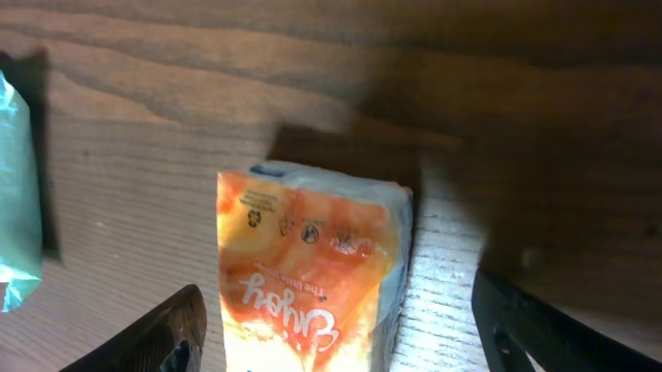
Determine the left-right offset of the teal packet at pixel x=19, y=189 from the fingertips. The left/right gap between the gripper fingers and the teal packet at pixel x=19, y=189 measures 15.1 cm to the left.
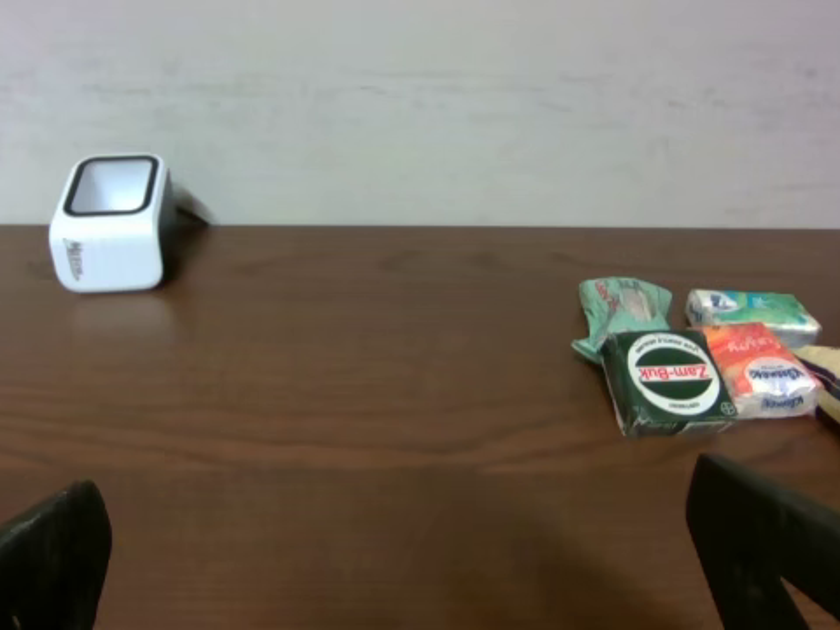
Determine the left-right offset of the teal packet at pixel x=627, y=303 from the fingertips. The left/right gap between the gripper fingers and the teal packet at pixel x=627, y=303 measures 17.7 cm to the right.
